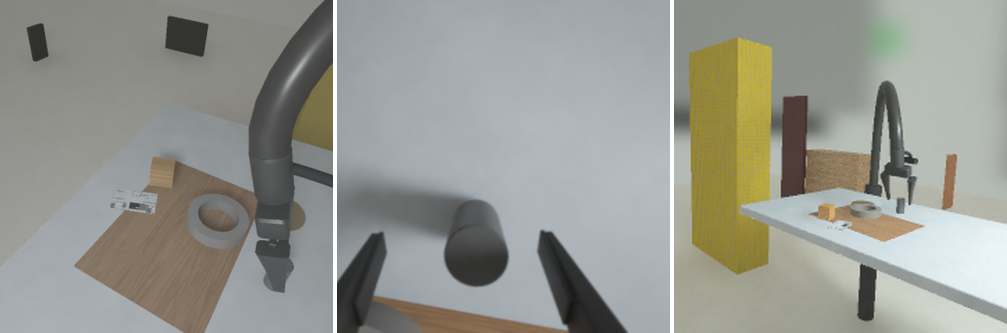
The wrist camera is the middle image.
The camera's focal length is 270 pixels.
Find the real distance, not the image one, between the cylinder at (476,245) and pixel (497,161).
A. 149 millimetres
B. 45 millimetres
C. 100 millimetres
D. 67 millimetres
D.

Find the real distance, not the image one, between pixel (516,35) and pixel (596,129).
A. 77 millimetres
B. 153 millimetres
A.

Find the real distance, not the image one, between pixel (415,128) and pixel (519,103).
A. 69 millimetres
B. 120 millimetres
A.

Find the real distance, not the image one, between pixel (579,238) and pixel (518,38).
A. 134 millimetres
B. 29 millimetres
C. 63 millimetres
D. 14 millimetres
A.

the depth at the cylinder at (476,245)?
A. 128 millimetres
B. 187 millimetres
A.

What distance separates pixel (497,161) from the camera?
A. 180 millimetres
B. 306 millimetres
A.

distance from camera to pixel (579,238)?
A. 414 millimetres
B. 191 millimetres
B.

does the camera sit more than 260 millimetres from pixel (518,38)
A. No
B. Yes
A.

